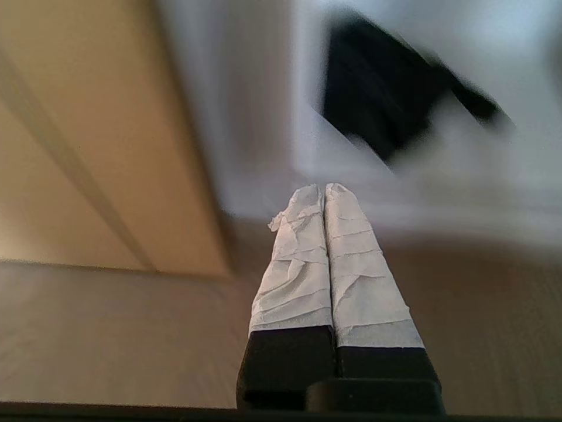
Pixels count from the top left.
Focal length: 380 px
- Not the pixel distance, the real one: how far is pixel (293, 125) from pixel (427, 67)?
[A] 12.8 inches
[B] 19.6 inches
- B
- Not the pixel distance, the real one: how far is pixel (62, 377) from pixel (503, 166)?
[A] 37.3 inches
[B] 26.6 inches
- A
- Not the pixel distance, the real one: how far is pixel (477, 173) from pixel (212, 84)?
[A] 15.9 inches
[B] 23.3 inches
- B
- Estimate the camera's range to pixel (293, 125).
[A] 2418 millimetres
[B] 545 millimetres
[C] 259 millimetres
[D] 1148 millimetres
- B
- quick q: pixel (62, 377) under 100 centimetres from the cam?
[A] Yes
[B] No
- A
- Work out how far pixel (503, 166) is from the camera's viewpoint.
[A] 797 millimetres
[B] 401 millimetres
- A
